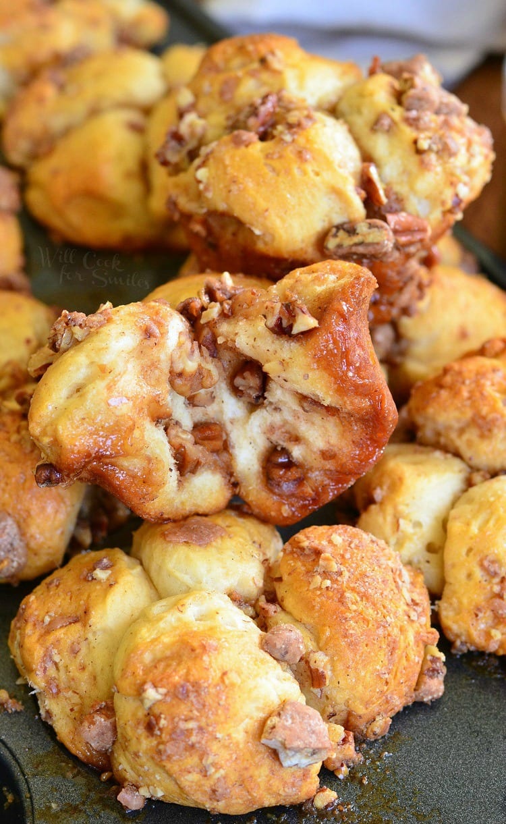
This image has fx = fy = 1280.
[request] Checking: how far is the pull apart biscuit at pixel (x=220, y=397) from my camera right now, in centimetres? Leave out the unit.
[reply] 27
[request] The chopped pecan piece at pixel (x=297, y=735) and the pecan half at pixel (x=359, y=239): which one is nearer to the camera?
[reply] chopped pecan piece
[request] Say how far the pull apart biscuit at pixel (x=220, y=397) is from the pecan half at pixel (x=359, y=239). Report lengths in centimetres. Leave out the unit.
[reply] 5
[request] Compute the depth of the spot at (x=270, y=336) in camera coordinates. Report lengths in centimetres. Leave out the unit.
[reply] 26
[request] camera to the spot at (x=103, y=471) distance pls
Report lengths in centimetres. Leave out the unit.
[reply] 26
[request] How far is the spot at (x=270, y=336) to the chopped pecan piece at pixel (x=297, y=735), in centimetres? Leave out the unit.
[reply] 8
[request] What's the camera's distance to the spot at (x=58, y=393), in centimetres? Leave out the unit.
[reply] 25
